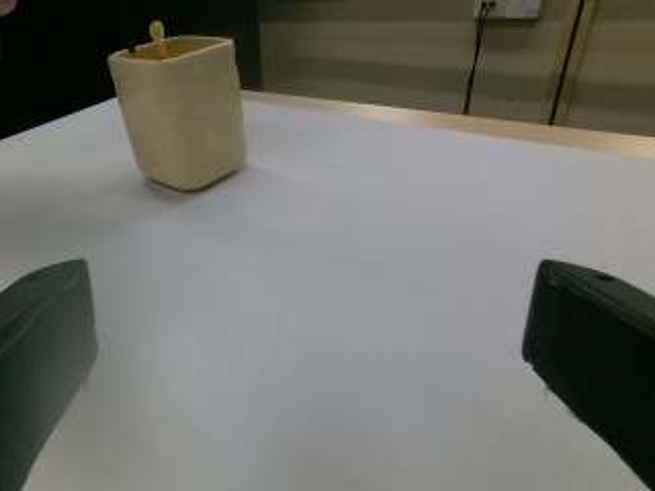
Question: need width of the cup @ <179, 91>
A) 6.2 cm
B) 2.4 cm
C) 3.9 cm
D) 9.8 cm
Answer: D) 9.8 cm

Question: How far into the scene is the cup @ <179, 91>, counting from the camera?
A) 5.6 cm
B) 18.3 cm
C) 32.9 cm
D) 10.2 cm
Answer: C) 32.9 cm

